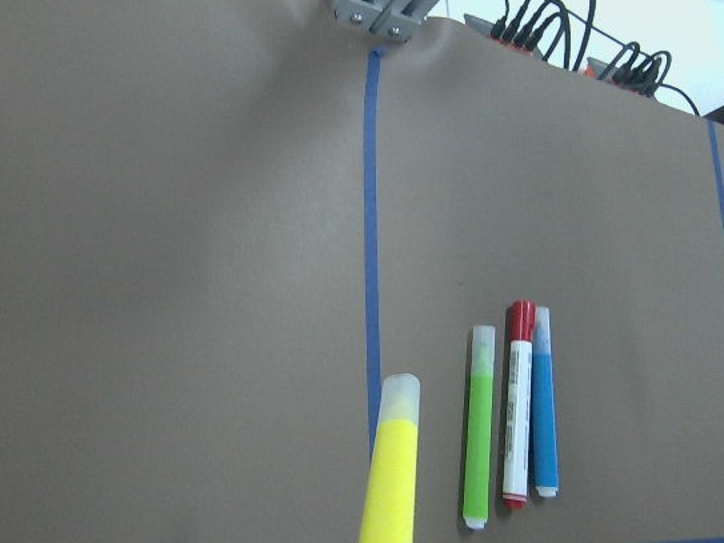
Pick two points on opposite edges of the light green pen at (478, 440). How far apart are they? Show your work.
Real size ≈ 13.6 cm
Edges: (475, 529), (482, 326)
Size in the image = √((482 − 475)² + (529 − 326)²) = 203 px
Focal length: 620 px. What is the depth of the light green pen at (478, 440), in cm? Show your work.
Distance = focal length × real size / size in the image = 620 × 13.6 / 203 = 41.5 cm
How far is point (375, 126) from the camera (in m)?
0.457
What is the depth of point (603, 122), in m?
0.572
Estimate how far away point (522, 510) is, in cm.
43.0
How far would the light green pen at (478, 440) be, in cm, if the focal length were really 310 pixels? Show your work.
Distance = focal length × real size / size in the image = 310 × 13.6 / 203 = 20.8 cm
